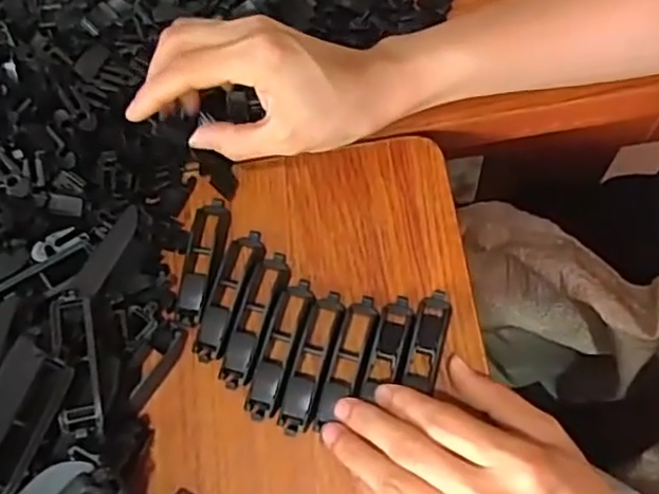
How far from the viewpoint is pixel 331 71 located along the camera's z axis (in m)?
0.332

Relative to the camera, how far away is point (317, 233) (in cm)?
38.4

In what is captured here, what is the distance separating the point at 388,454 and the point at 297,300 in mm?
104

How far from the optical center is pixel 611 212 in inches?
21.16

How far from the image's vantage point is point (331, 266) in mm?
376

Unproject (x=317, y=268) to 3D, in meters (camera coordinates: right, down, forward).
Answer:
(-0.007, 0.012, 0.377)

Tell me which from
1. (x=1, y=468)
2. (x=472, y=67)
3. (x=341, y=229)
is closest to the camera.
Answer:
(x=1, y=468)

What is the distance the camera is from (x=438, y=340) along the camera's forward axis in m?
0.342

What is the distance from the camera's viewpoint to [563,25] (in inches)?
13.28

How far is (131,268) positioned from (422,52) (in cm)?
19.0

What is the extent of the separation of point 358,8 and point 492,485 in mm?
296

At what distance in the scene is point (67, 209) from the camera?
36.4 centimetres

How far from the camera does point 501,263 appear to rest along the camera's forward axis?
50.6cm

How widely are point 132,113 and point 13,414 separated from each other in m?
0.153

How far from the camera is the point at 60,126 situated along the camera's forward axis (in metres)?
0.377

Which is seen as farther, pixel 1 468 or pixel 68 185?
pixel 68 185

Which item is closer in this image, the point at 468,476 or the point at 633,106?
the point at 468,476

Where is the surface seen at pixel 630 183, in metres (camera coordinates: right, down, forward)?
(0.241, -0.051, 0.530)

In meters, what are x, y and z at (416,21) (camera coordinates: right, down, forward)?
(0.055, -0.144, 0.424)

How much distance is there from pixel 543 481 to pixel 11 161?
0.302 meters

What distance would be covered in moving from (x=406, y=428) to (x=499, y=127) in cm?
20.2

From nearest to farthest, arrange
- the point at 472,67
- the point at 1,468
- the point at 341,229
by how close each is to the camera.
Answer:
1. the point at 1,468
2. the point at 472,67
3. the point at 341,229

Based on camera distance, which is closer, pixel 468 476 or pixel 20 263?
pixel 468 476
